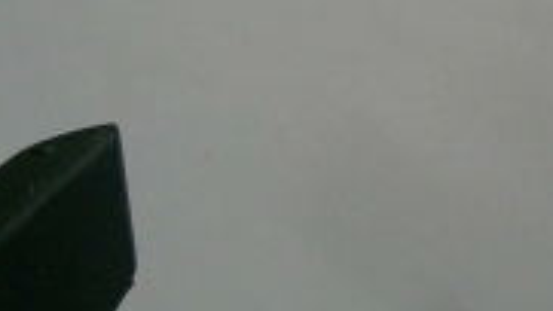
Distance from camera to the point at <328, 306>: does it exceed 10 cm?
Yes
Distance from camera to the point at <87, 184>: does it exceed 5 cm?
Yes
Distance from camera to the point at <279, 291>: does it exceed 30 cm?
No
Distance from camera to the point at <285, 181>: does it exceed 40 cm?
No
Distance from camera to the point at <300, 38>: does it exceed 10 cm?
Yes
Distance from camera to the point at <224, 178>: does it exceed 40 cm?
No
